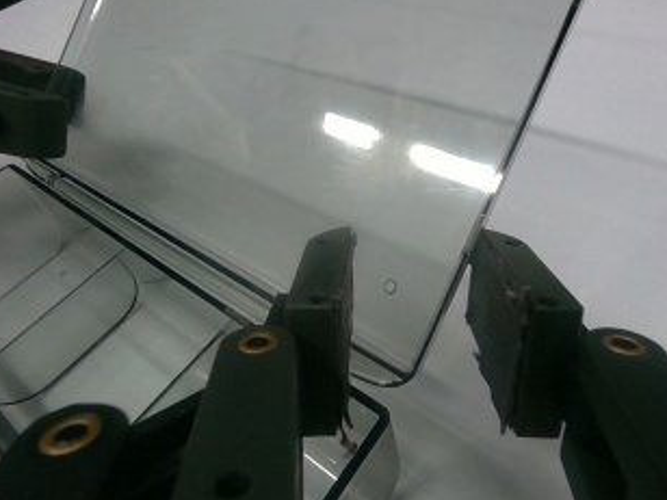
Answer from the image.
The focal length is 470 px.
Can you tell me whether pixel x=635, y=338 or pixel x=611, y=154 is closer to the camera? Answer: Pixel x=635, y=338.
Can you tell me whether pixel x=247, y=340 or pixel x=120, y=156 is closer to the camera? Answer: Pixel x=247, y=340.
Can you tell me whether pixel x=241, y=53 or pixel x=585, y=83 is closer to the camera? Answer: Pixel x=241, y=53.
What's the distance to pixel x=663, y=312 from the camera position? A rough figure will do. Answer: Approximately 142 mm.
Find the real distance, not the image one, between pixel x=585, y=83 and pixel x=663, y=312. A rough figure will do. Answer: Approximately 135 mm.
how far between pixel x=247, y=340 and pixel x=241, y=53
A rough figure will do. Answer: Approximately 121 mm.
How far apart, point to point, are pixel x=635, y=338 and pixel x=120, y=156? A rough figure will do. Answer: Approximately 176 mm.
